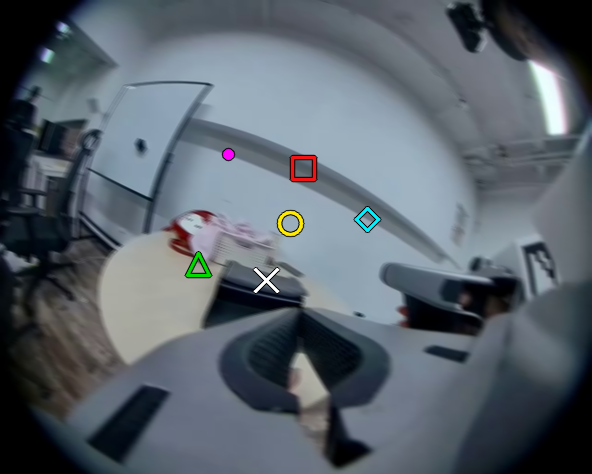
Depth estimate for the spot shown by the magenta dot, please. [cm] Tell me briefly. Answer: The spot shown by the magenta dot sits about 90.6 cm away.
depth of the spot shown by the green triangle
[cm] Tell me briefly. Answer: About 45.2 cm.
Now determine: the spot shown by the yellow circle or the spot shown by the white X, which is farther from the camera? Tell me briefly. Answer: Farther: the spot shown by the yellow circle
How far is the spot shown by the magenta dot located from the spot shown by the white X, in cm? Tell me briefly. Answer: approx 101.1 cm
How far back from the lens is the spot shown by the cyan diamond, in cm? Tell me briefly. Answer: It's 110.9 cm away.
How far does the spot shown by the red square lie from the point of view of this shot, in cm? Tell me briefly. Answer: Estimated at 99.4 cm.
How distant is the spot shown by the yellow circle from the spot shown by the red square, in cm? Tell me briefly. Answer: Just about 42.9 cm.
